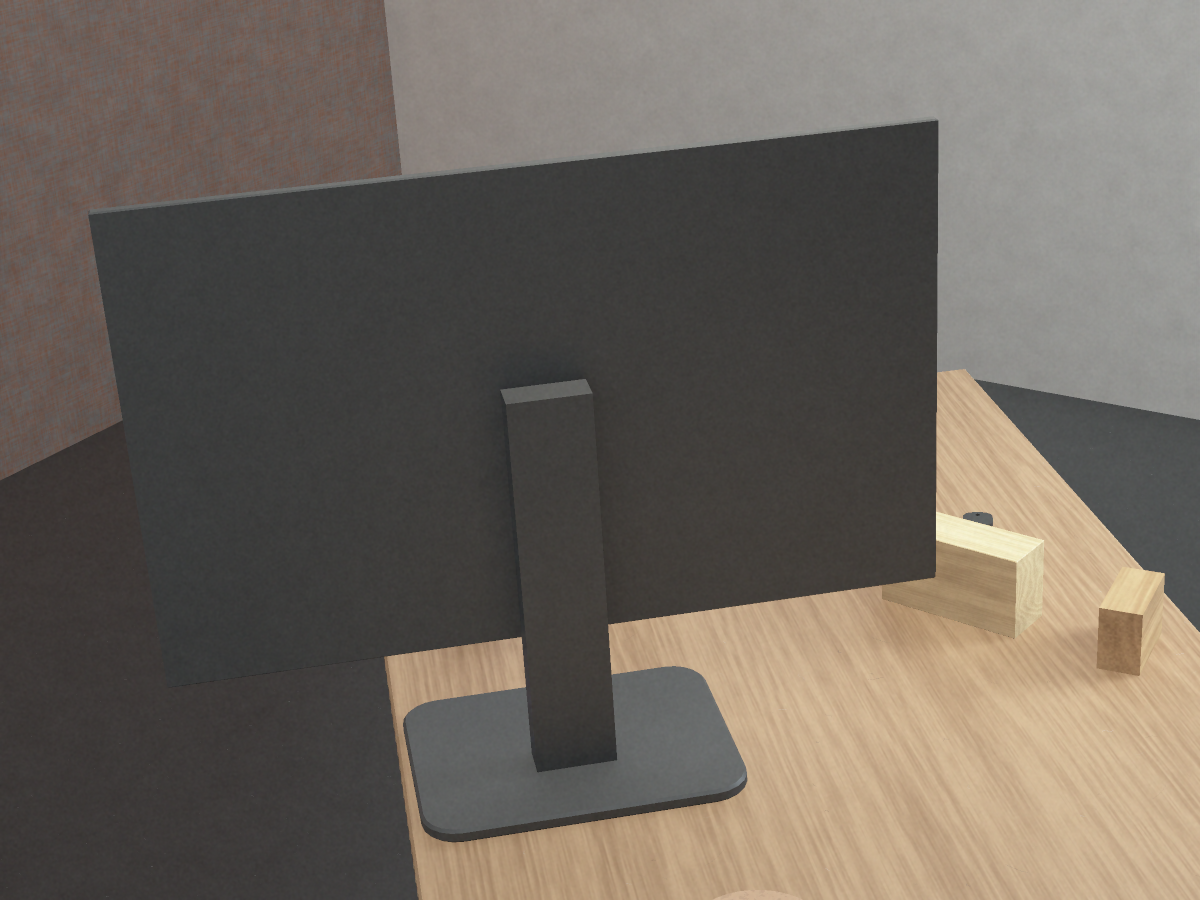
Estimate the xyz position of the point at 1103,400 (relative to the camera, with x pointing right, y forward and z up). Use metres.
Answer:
(1.001, 4.145, 0.098)

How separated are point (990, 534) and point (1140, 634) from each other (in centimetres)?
14.3

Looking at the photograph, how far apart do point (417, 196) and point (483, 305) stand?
3.23 inches

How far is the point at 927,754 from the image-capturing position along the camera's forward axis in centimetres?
141.5

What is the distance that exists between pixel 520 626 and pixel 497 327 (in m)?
0.21

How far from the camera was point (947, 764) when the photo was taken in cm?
140.3

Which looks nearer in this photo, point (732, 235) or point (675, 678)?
point (732, 235)

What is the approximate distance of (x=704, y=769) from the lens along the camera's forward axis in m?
1.40

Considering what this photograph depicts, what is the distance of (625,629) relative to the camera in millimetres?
1599

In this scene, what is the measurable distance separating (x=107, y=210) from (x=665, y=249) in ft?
1.11

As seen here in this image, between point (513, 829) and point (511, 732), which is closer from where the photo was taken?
point (513, 829)

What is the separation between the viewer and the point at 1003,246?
4143mm

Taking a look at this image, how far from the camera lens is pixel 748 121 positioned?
437.2 centimetres

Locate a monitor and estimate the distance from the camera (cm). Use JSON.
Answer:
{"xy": [532, 434], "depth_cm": 130.7}

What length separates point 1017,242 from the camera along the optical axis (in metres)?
4.12

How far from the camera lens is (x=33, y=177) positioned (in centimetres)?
405.3

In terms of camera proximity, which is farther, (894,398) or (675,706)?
(675,706)

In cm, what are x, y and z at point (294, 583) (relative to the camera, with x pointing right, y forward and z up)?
(-19.7, 134.7, -8.6)
